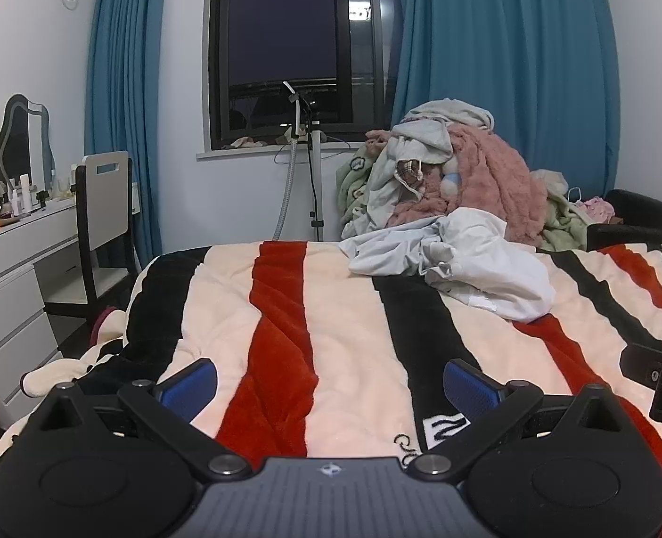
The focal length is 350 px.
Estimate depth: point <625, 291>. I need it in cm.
Its depth is about 57.4 cm.

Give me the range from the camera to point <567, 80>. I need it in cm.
Roughly 146.9 cm from the viewpoint.

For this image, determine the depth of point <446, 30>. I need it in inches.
Looks like 57.2 in.

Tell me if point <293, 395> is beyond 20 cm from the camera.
Yes.

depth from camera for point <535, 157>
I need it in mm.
That's 1660 mm.

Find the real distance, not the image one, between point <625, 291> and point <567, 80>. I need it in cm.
About 161.1 cm.

